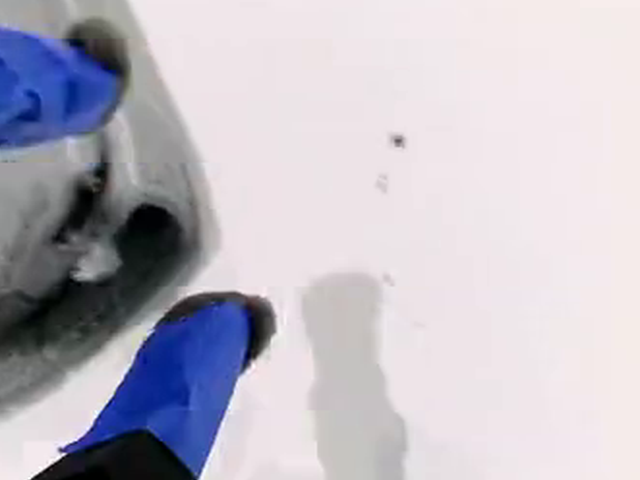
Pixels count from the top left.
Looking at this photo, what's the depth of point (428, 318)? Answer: 0.17 meters.
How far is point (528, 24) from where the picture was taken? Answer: 0.17 meters.
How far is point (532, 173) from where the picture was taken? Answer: 0.16 meters.
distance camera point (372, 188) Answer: 0.18 meters.
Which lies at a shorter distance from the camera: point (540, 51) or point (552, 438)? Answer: Point (552, 438).
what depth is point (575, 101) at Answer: 0.16 meters.
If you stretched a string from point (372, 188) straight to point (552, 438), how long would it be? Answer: 0.07 meters.
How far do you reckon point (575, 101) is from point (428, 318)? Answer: 0.05 meters.
